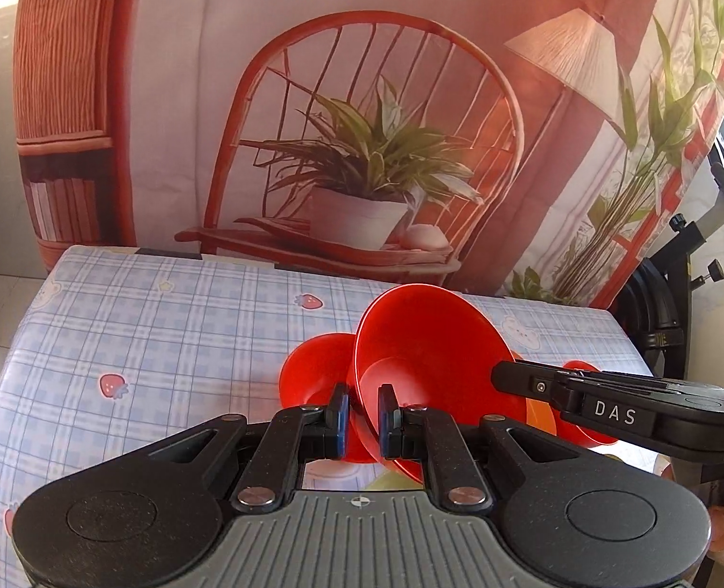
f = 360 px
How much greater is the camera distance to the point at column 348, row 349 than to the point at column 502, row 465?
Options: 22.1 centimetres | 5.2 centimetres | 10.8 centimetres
22.1 centimetres
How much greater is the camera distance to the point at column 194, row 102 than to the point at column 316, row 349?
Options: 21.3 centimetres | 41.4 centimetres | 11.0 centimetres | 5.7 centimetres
5.7 centimetres
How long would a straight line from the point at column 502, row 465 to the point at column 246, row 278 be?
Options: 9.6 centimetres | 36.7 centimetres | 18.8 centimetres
36.7 centimetres
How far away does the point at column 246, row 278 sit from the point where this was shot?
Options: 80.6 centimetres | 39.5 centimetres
39.5 centimetres
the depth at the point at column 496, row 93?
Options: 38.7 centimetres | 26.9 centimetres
38.7 centimetres
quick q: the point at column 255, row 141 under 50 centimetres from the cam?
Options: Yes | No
Yes
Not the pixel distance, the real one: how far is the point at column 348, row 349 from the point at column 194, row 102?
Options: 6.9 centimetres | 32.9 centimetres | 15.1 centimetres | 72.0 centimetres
32.9 centimetres
